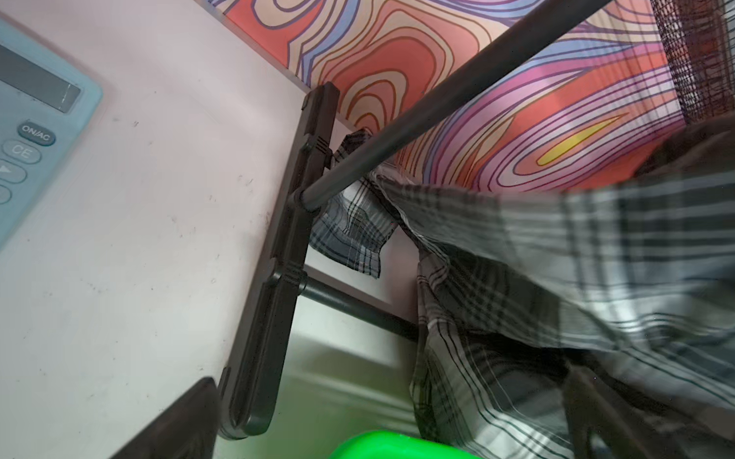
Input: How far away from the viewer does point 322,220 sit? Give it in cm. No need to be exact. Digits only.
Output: 38
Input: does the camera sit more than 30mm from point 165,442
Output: yes
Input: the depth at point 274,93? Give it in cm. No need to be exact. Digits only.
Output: 42
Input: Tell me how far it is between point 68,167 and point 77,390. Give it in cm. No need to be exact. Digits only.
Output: 14
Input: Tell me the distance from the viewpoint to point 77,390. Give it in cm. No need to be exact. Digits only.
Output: 21
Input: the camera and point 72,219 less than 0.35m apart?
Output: yes
